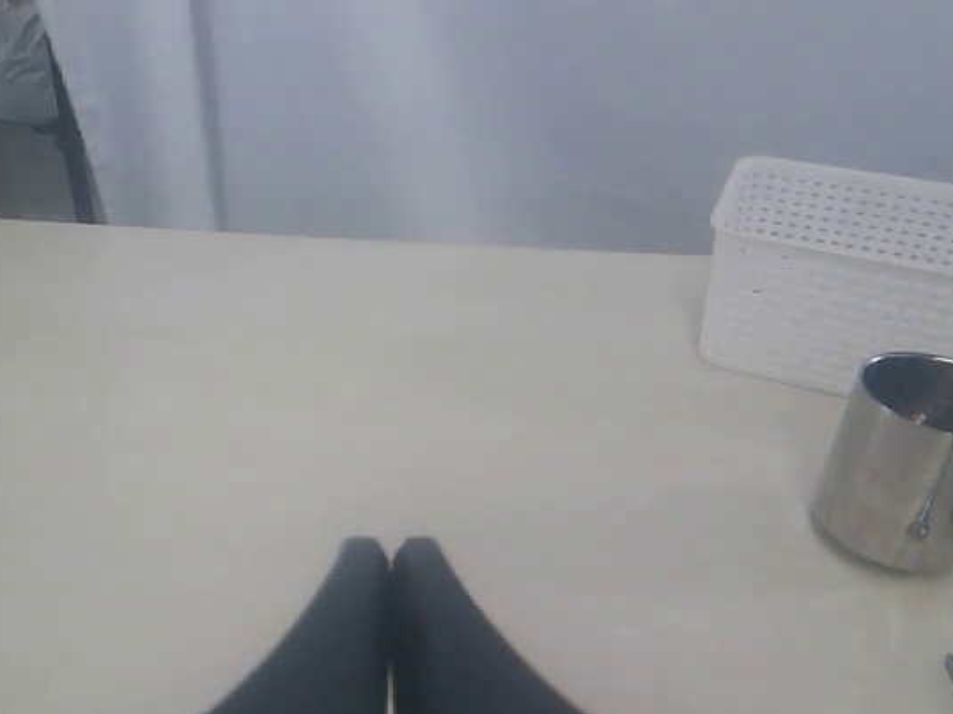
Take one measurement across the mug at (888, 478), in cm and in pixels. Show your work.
Physical span ≈ 9.8 cm
Endpoints: (888, 353), (888, 569)
Span in pixels = 569 - 353 = 216 px
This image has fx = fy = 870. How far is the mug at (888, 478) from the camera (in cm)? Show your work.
Distance from the camera = focal length · physical span / span in pixels = 870 · 9.8 / 216 = 39.5 cm
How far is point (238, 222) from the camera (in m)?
0.900
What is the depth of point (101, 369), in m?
0.536
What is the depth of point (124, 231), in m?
0.722
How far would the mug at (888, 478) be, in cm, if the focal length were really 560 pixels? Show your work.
Distance from the camera = focal length · physical span / span in pixels = 560 · 9.8 / 216 = 25.4 cm
